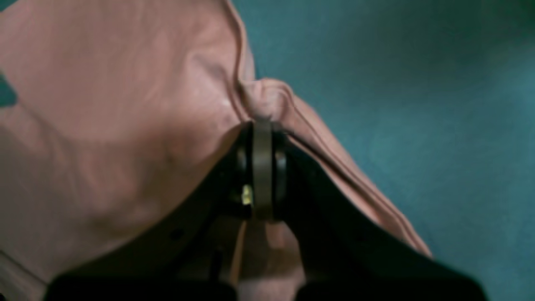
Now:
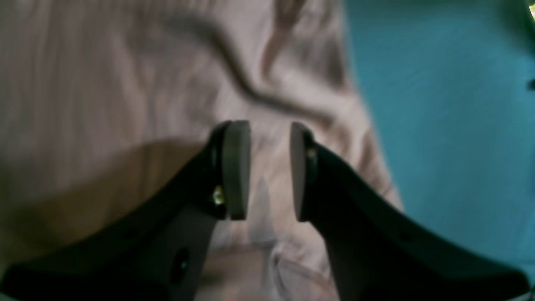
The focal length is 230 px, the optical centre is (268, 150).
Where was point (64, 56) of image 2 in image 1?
[68, 195]
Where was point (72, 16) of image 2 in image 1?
[60, 160]
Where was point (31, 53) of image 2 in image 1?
[49, 194]
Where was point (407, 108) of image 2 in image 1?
[479, 230]
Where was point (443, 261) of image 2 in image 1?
on the gripper
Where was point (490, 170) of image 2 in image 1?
out of view
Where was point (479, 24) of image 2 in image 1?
out of view
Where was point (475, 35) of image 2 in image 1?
out of view
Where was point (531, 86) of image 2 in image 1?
out of view
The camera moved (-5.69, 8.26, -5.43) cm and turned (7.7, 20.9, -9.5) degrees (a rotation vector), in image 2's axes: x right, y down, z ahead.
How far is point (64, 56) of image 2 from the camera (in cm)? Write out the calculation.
Same point in image 1: (68, 195)
Lens distortion: small
With the camera's turn undone = (68, 195) rotated by (-7.7, -20.9, 9.5) degrees = (-192, 201)
Shift in x = -192 − 64 = -256 px
Pixels from centre = -192 − 268 = -460 px
Depth = (focal length × move right − pixels from centre × move ahead) / shift = (230 × (-5.69) − (-460) × (-5.43)) / (-256) = (-1308.7 − 2497.8) / (-256) = -3806.5 / (-256) = 14.9 cm
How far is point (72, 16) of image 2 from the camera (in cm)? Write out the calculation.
Same point in image 1: (60, 160)
Lens distortion: small
With the camera's turn undone = (60, 160) rotated by (-7.7, -20.9, 9.5) degrees = (-187, 141)
Shift in x = -187 − 72 = -259 px
Pixels from centre = -187 − 268 = -455 px
Depth = (focal length × move right − pixels from centre × move ahead) / shift = (230 × (-5.69) − (-455) × (-5.43)) / (-259) = (-1308.7 − 2470.65) / (-259) = -3779.35 / (-259) = 14.6 cm
